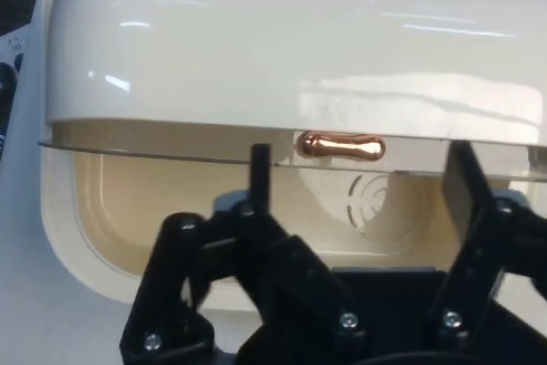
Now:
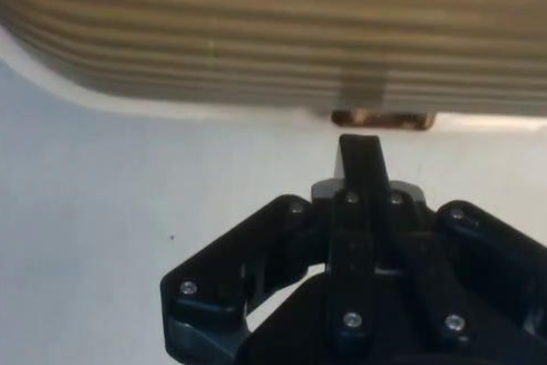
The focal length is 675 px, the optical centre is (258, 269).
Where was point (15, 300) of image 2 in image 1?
out of view
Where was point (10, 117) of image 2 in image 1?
[52, 321]
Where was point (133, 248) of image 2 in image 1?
out of view
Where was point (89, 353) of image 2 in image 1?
out of view
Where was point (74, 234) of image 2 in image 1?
out of view
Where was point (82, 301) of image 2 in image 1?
out of view
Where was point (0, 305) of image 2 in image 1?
out of view
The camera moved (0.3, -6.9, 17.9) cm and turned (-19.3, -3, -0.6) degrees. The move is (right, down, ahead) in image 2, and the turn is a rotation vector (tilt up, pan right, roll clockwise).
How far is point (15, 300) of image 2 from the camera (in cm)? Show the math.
Same point in image 1: out of view, so can't triangulate
Depth ~ 50.6 cm
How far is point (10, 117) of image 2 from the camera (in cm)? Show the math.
Same point in image 1: (52, 321)
Lens distortion: small
Without the rotation = (52, 321) rotated by (19.3, 3, 0.6) degrees = (85, 88)
Shift in x = 85 - 10 = 75 px
Pixels from centre = 85 - 258 = -173 px
Depth = (focal length * move right - pixels from centre * move ahead) / shift = (675 * 0.3 - (-173) * 17.9) / 75 = (202.5 - (-3096.7)) / 75 = 3299.2 / 75 = 44.0 cm
